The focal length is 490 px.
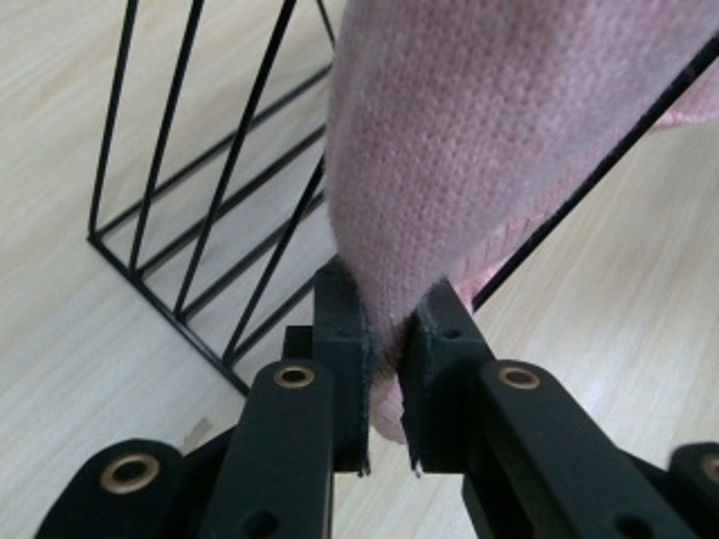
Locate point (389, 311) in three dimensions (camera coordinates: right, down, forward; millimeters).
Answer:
(6, 8, 93)

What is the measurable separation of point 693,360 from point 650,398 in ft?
0.12

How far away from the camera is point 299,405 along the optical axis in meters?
0.07

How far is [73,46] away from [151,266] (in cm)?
16.3

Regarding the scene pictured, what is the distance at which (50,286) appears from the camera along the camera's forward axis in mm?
222

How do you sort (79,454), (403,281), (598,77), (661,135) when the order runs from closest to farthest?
(598,77) < (403,281) < (79,454) < (661,135)

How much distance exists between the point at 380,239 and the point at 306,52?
276 mm

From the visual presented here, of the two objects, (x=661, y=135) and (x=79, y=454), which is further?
(x=661, y=135)

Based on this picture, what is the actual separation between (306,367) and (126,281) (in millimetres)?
188

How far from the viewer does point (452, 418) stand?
82 mm

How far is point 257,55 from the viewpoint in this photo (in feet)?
1.02

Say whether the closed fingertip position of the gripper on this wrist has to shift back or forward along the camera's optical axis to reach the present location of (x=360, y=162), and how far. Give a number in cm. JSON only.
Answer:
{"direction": "back", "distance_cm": 3.1}

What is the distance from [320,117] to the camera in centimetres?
29.8

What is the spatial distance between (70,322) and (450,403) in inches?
7.95

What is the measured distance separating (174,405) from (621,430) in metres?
0.21

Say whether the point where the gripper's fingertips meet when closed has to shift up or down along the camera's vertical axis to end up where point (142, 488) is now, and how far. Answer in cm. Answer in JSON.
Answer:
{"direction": "down", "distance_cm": 1.8}

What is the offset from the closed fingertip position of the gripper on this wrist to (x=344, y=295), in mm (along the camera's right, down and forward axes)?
(-7, -1, -17)

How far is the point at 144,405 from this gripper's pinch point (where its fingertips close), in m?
0.15

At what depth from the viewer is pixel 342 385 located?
0.08 m

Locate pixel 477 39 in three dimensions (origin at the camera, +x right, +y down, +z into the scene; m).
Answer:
(0.016, -0.031, 0.065)

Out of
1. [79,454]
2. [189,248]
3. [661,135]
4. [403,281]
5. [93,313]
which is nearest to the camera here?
[403,281]

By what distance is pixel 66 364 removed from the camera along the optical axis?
209mm

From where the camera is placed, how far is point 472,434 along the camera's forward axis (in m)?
0.08

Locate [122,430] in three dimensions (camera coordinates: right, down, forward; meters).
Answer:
(-0.102, 0.069, 0.203)

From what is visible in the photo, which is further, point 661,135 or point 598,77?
point 661,135

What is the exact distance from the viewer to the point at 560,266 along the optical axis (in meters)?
0.28
